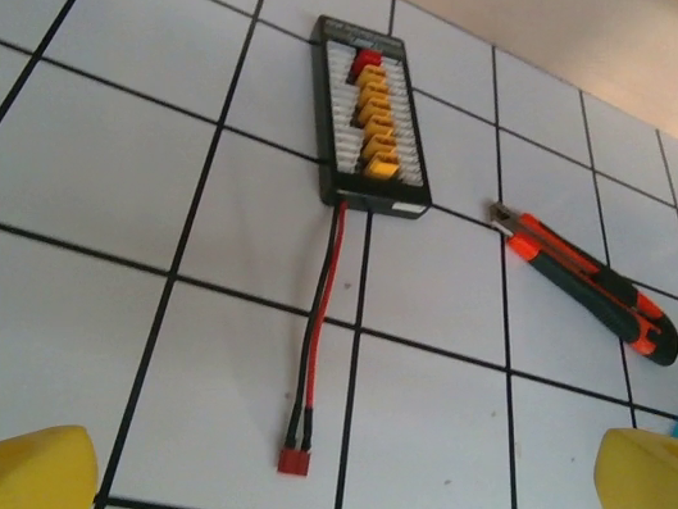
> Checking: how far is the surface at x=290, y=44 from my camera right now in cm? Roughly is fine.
About 35 centimeters.
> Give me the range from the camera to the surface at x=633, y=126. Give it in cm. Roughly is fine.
About 49 centimeters.
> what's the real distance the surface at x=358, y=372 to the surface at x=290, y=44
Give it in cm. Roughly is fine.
About 23 centimeters.
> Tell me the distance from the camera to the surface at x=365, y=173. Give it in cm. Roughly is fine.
About 30 centimeters.
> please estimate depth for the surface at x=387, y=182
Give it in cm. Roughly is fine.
About 31 centimeters.
